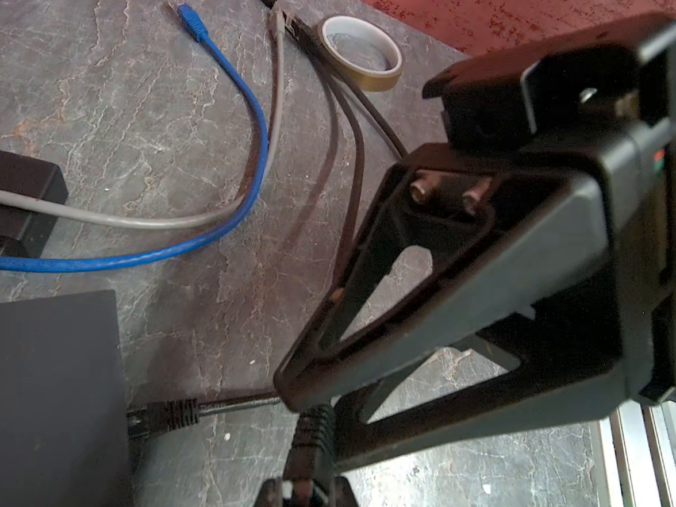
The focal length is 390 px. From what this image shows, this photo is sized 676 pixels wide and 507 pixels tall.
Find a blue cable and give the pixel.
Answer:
(261, 134)

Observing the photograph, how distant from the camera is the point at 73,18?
30.0cm

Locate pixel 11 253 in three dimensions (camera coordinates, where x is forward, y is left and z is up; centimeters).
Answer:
(18.2, 16.4, 0.0)

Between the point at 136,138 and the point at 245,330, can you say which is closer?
the point at 245,330

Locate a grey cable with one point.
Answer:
(116, 221)

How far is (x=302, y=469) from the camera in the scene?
0.091 m

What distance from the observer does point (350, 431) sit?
0.367 ft

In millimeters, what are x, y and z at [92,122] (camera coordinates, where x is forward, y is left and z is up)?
(256, 168, 83)

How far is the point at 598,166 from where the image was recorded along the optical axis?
9.0 centimetres

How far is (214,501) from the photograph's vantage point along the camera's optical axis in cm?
17.0

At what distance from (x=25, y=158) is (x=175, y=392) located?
0.142 metres

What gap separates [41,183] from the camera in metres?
0.194

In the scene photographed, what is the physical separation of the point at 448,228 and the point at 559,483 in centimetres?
21.1

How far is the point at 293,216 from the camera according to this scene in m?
0.275

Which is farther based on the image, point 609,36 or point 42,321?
point 42,321

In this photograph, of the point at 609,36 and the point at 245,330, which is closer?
the point at 609,36

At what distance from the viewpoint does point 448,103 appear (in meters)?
0.130

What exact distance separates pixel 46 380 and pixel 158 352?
5.3 cm
